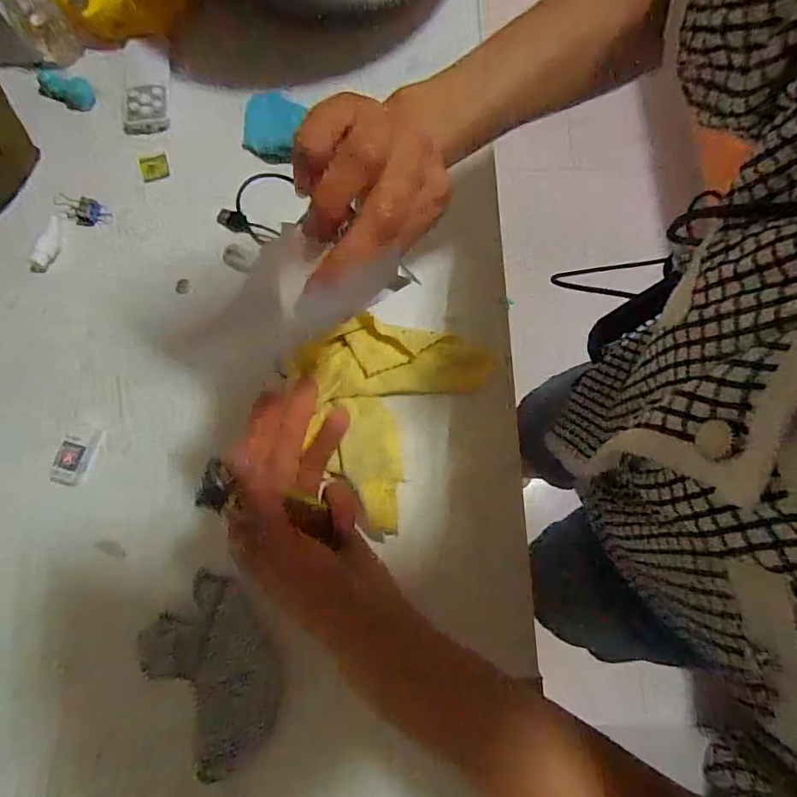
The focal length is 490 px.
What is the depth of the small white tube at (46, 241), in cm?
44.2
